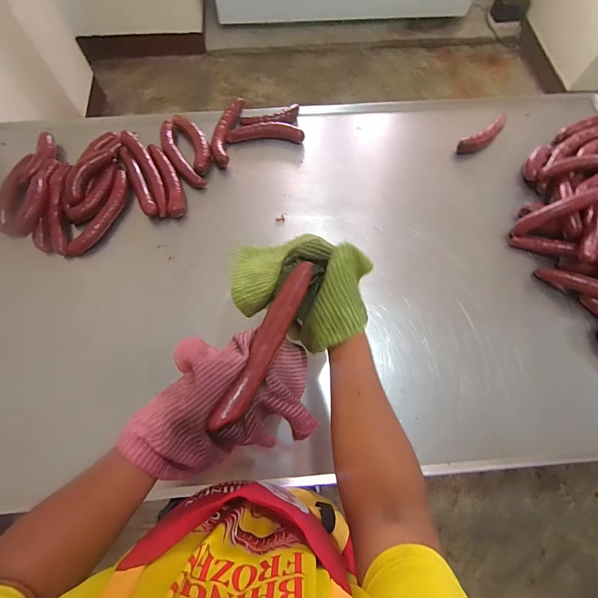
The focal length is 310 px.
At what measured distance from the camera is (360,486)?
0.404m

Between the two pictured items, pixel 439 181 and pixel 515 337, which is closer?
pixel 515 337

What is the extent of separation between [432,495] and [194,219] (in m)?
1.498

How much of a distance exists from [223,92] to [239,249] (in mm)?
2064

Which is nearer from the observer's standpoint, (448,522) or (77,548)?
(77,548)

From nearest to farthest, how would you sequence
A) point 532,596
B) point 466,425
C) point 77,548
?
1. point 77,548
2. point 466,425
3. point 532,596

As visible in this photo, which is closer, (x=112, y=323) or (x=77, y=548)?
(x=77, y=548)

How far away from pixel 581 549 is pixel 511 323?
1.462 meters

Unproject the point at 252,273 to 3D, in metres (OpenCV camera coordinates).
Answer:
(-0.081, -0.044, 0.537)

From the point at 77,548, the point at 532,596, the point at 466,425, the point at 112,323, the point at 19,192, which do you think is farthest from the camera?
the point at 532,596

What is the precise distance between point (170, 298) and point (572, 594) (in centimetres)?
216.7

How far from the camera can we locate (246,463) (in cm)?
69.4

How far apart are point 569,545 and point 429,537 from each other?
1740 mm

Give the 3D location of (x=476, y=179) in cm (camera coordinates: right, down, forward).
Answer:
(55.2, -37.2, 100.4)

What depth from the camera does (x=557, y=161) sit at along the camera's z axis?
968mm

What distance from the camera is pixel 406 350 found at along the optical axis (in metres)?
0.771

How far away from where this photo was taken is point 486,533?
4.545 ft

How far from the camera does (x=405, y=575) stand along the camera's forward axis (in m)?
0.289

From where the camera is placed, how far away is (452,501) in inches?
55.09

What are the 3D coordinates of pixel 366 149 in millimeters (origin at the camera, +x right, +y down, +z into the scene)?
(214, -477, 1018)

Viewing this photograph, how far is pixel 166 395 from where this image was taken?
0.414 meters

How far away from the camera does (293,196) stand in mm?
930

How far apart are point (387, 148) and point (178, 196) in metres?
0.669
